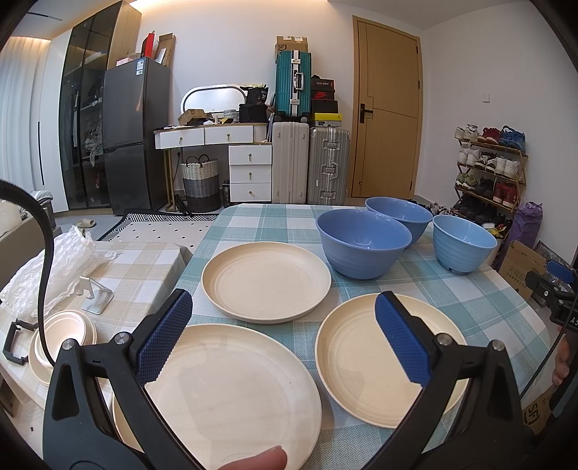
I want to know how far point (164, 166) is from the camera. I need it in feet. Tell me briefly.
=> About 7.7 feet from the camera.
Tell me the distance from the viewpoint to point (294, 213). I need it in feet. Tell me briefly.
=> I'd say 2.5 feet.
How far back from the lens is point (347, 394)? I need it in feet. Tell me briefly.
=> I'd estimate 0.6 feet.
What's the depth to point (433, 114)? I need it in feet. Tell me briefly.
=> 8.1 feet, roughly.
